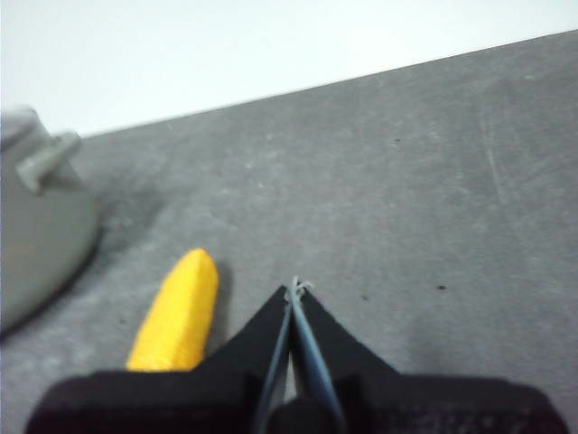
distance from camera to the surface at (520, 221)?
Its depth is about 31.6 centimeters.
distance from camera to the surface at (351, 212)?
Its depth is about 37.9 centimeters.
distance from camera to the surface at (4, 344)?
Its depth is about 34.1 centimeters.
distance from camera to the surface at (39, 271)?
Its depth is about 34.4 centimeters.
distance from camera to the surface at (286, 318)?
Its depth is about 10.4 centimeters.
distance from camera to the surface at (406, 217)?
Its depth is about 35.4 centimeters.
